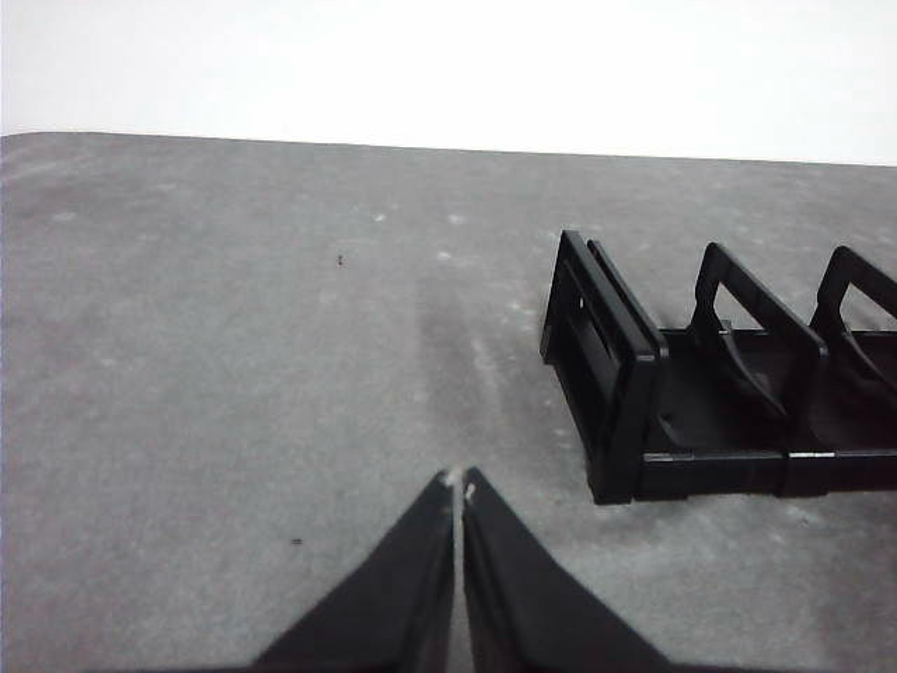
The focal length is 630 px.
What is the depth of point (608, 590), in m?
0.244
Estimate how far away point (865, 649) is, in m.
0.231
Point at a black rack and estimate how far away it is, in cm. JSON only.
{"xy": [705, 407], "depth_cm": 33.9}
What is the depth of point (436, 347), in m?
0.377
